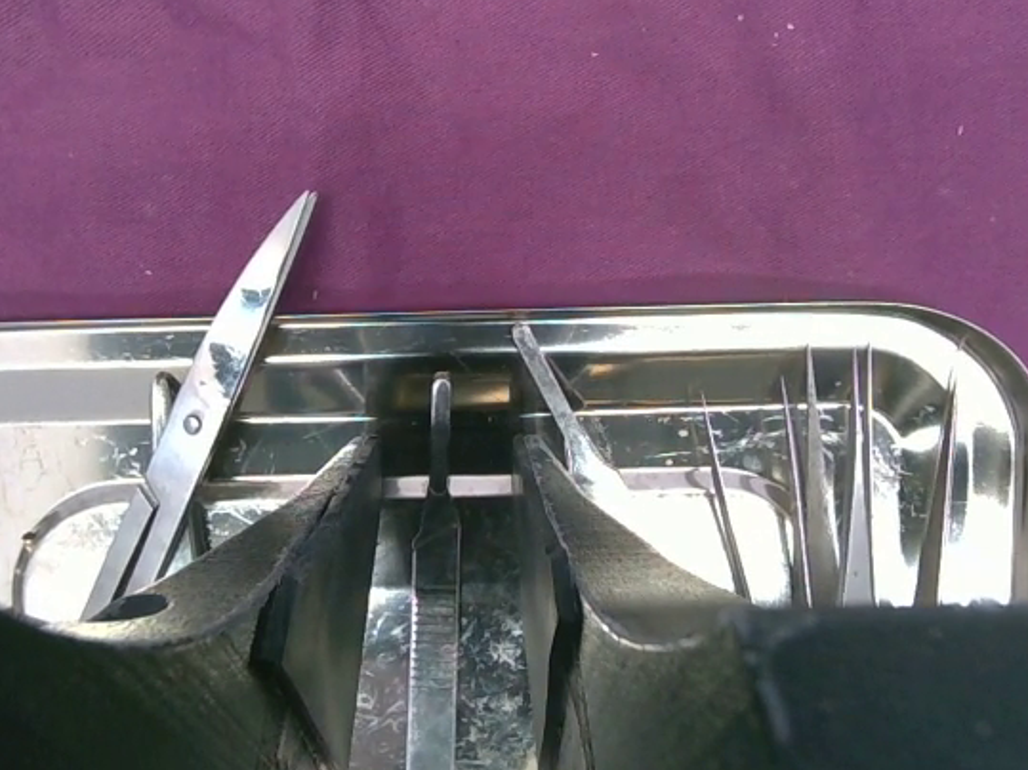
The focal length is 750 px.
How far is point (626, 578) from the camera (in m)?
0.079
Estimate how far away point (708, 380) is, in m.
0.145
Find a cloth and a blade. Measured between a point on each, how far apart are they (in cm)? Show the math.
Cloth: pixel (550, 81), depth: about 14.0 cm
Blade: pixel (143, 542), depth: about 14.1 cm
Gap across the image: about 11.7 cm
Depth gap = 14.1 - 14.0 = 0.1 cm
Total distance = sqrt(gap across the image^2 + depth gap^2) = sqrt(11.7^2 + 0.1^2) = 11.7 cm
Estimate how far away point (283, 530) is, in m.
0.096
